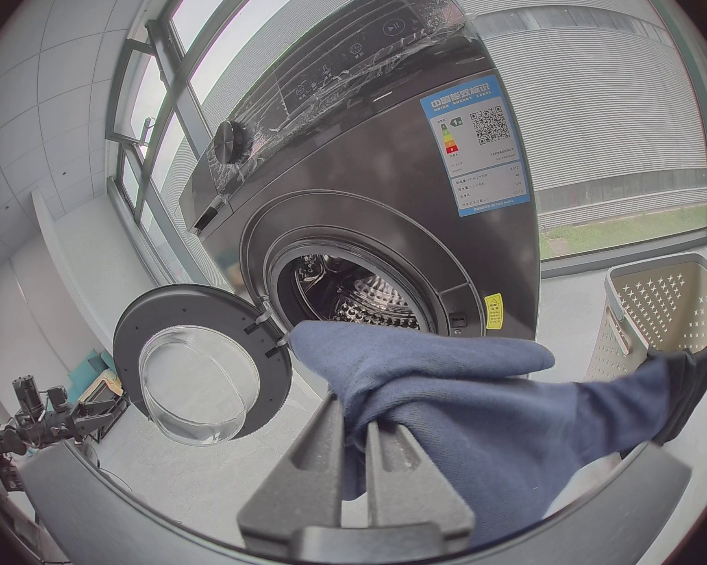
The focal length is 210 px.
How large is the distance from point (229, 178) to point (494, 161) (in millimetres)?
320

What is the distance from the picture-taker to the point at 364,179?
19.6 cm

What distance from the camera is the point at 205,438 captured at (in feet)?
1.186

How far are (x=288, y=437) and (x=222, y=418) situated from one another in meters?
0.351

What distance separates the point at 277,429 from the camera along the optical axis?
2.376 feet

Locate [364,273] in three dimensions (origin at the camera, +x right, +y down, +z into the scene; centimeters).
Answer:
(3.3, -3.0, 66.4)

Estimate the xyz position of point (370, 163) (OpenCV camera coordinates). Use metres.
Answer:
(0.017, -0.113, 0.184)

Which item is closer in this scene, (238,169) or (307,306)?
(238,169)

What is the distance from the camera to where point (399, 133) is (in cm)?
15.7

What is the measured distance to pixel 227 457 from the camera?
0.645 m

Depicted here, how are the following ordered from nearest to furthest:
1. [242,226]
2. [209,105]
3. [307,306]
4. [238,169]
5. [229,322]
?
1. [238,169]
2. [242,226]
3. [229,322]
4. [307,306]
5. [209,105]

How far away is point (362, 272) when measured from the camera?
0.663 m

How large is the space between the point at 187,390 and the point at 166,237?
2.592 metres

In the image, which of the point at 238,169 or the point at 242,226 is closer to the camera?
the point at 238,169

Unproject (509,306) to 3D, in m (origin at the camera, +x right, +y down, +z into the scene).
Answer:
(0.175, 0.028, 0.204)

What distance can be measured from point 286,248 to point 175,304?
278 millimetres

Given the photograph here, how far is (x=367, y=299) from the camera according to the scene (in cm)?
67.8

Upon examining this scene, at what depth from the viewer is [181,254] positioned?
216.8 cm

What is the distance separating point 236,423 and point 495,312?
1.793 feet

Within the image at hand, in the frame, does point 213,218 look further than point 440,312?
Yes

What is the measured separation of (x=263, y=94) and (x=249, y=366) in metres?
0.499

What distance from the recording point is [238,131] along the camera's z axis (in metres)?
0.208

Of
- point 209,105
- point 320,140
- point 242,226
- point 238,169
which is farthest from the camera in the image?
point 209,105
